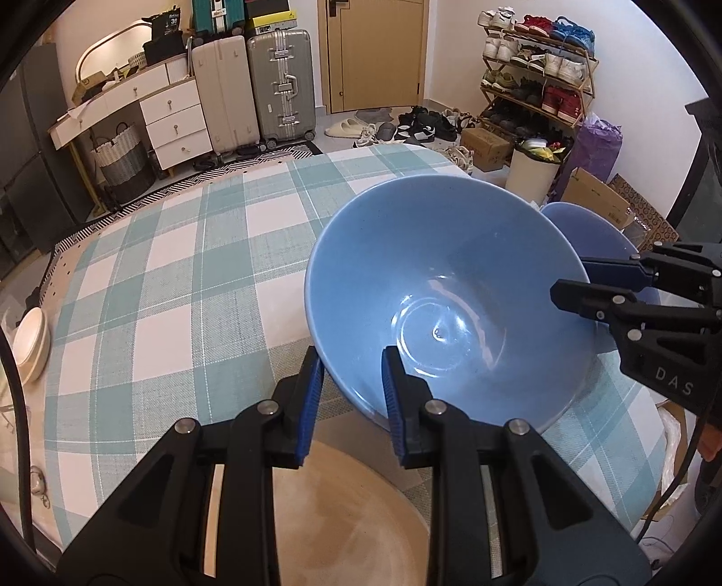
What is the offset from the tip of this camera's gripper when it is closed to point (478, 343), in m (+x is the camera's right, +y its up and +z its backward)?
(0.113, -0.021, -0.098)

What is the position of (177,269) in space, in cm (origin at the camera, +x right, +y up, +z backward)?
(-27.0, 1.9, -36.5)

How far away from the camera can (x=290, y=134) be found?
76.06 inches

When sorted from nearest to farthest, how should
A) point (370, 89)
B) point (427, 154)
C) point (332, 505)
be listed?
1. point (332, 505)
2. point (427, 154)
3. point (370, 89)

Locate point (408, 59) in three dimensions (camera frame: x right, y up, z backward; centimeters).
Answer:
(60.8, 244.0, -226.4)

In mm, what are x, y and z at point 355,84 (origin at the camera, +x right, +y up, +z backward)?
(29, 2061, -2354)

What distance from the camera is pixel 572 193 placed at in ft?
3.613

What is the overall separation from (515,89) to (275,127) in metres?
1.868

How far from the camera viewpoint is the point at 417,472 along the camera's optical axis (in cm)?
20.1

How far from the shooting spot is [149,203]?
5.226 feet

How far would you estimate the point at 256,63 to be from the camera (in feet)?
4.555

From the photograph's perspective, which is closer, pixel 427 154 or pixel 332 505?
pixel 332 505

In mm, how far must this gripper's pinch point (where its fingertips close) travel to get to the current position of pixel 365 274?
88

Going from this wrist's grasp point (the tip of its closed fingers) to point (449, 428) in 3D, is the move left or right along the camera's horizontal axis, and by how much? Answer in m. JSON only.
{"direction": "right", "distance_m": 0.029}

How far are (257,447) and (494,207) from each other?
0.240m

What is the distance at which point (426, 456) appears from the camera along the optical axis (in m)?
0.069

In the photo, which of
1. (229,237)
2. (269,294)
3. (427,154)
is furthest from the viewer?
(427,154)

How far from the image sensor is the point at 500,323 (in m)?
0.222

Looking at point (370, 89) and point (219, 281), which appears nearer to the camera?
point (219, 281)

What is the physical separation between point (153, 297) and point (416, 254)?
36.4 cm

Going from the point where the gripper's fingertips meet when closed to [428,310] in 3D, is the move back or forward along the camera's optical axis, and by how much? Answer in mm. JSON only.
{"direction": "forward", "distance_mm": 111}

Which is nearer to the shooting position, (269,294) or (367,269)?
(367,269)

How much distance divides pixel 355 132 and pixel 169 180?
158.3cm

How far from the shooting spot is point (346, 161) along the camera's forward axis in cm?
55.1

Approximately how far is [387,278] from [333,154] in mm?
457

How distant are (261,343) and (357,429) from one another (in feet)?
0.457

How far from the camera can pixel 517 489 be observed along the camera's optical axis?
1.93 inches
